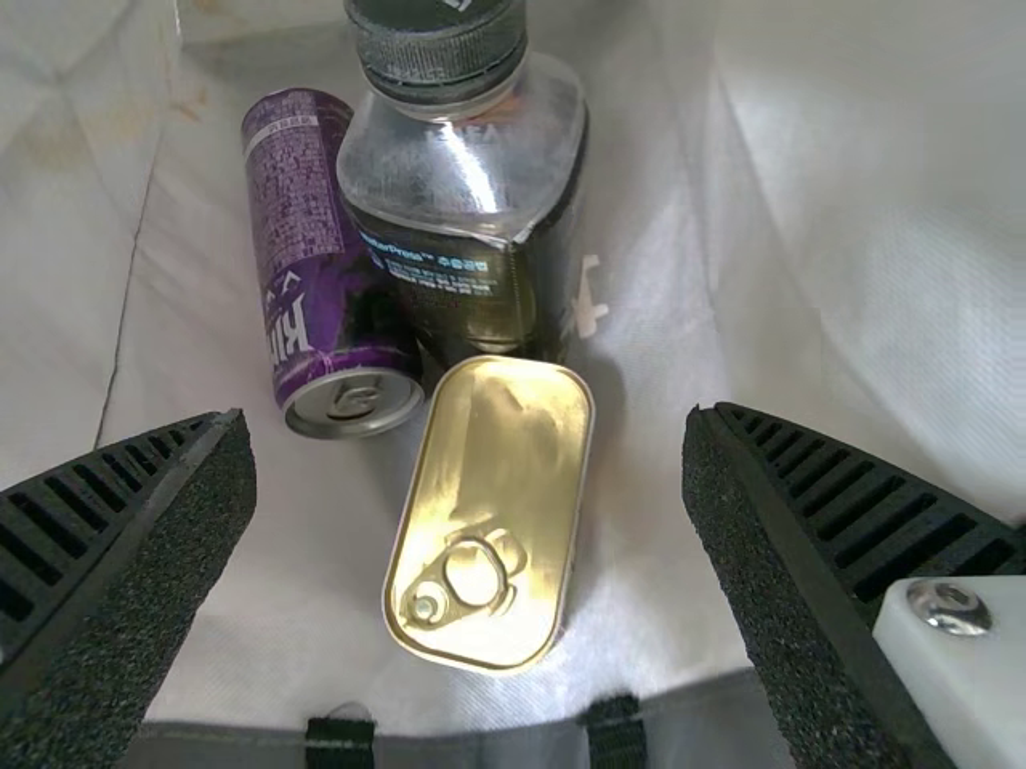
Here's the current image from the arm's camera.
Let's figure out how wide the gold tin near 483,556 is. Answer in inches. 2.1 inches
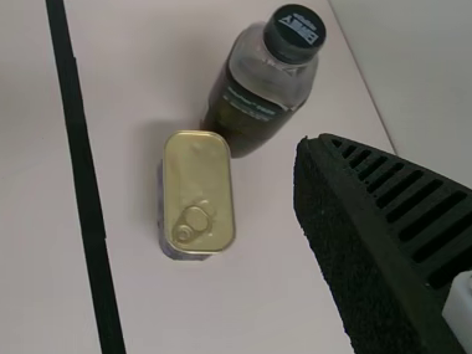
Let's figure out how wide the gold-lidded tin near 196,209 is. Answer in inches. 2.2 inches
